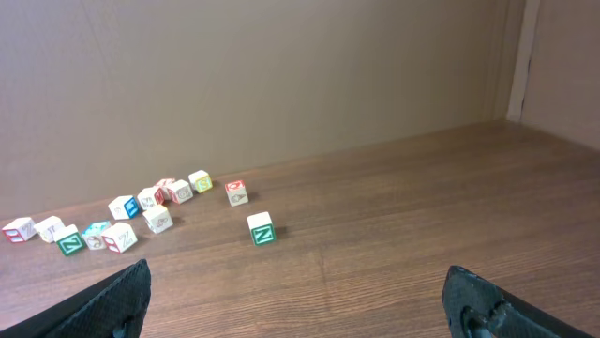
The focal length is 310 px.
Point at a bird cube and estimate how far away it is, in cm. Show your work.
Pixel: (119, 238)
Endpoints: (112, 225), (126, 249)
Size in the image = sqrt((126 - 112)^2 + (249 - 225)^2) = 28 px
Actual size: about 4.1 cm
Depth = focal length * actual size / size in the image = 310 * 4.1 / 28 = 45.4 cm
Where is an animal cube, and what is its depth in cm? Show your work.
Pixel: (259, 221)
Endpoints: (258, 214), (265, 243)
Size in the image = sqrt((265 - 258)^2 + (243 - 214)^2) = 30 px
Actual size: about 4.0 cm
Depth = focal length * actual size / size in the image = 310 * 4.0 / 30 = 41.3 cm
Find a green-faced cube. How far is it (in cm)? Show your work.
Pixel: (67, 238)
Endpoints: (63, 228), (75, 252)
Size in the image = sqrt((75 - 63)^2 + (252 - 228)^2) = 27 px
Actual size: about 4.0 cm
Depth = focal length * actual size / size in the image = 310 * 4.0 / 27 = 45.9 cm
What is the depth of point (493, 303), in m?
0.072
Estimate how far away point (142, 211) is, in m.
0.543
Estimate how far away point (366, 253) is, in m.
0.361
